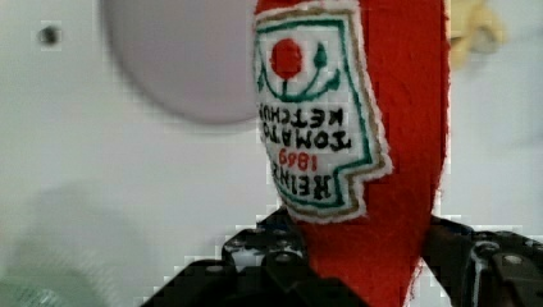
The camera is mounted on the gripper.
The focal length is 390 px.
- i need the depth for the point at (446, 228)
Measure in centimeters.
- I'd estimate 14.0 centimeters.
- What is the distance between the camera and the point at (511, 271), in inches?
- 4.1 inches from the camera.
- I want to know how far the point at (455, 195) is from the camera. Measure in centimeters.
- Approximately 42.6 centimeters.
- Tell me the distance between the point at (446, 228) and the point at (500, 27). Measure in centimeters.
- Close to 38.4 centimeters.
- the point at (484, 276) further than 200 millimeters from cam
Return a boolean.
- false
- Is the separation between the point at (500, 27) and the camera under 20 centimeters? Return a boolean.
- false
